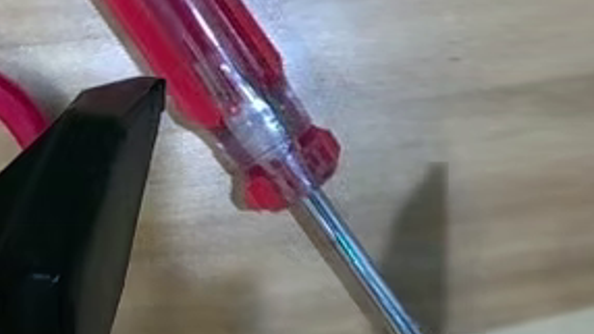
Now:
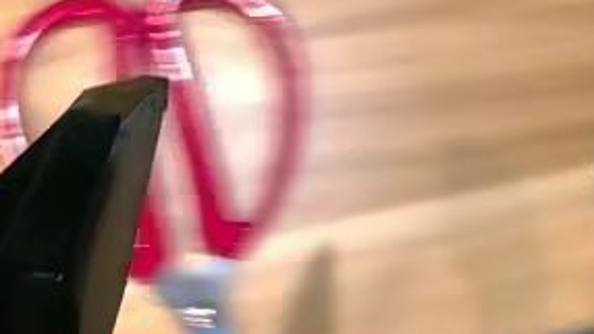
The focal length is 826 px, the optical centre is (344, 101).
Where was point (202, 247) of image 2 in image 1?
out of view
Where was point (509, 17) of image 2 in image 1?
[406, 117]
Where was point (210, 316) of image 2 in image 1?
out of view
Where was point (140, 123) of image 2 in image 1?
on the gripper
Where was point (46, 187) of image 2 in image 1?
on the gripper
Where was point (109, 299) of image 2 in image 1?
on the gripper
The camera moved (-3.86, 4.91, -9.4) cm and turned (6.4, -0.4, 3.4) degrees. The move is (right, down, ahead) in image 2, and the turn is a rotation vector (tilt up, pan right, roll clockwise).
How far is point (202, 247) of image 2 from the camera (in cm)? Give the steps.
In image 1: out of view, so can't triangulate
Estimated depth ~ 23.6 cm
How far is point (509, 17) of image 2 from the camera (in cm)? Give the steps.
In image 1: (406, 117)
Lens distortion: small
Without the rotation = (406, 117) rotated by (-6.4, 0.4, -3.4) degrees = (416, 206)
Disparity in y = 206 - 17 = 189 px
Pixels from centre = 206 - 101 = 105 px
Depth = (focal length * move down - pixels from centre * move ahead) / disparity = (826 * 4.91 - 105 * (-9.4)) / 189 = (4055.66 - (-987)) / 189 = 5042.66 / 189 = 26.7 cm
